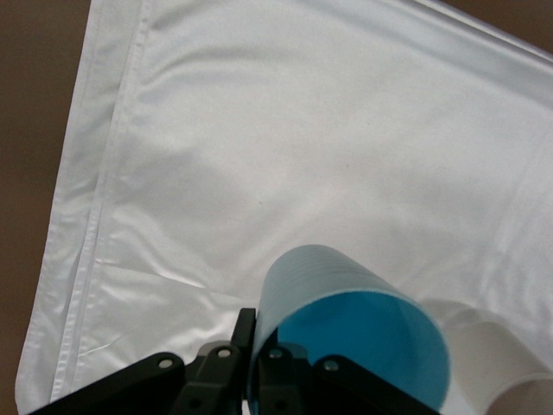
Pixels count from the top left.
Farther one, the blue cup at x=346, y=333 or the surface at x=180, y=272?
surface at x=180, y=272
Find the depth of the surface at x=335, y=213. In mm, please. Just the number.
377
When you look at this picture and think about how far things are from the camera, which would you say is nearer, the surface at x=238, y=238 or the surface at x=284, y=338?
surface at x=284, y=338
Between the surface at x=176, y=245 and the surface at x=368, y=368, which is at greater depth?
surface at x=176, y=245
